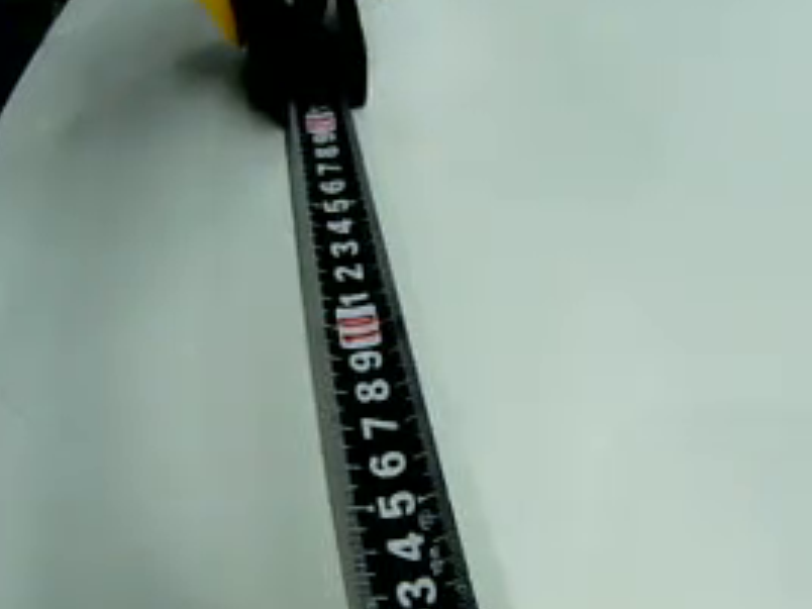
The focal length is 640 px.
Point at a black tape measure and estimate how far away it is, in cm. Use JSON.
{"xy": [413, 595], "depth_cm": 12.6}
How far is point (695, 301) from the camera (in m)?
0.17
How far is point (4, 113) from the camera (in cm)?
30.3
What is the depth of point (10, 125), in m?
0.29
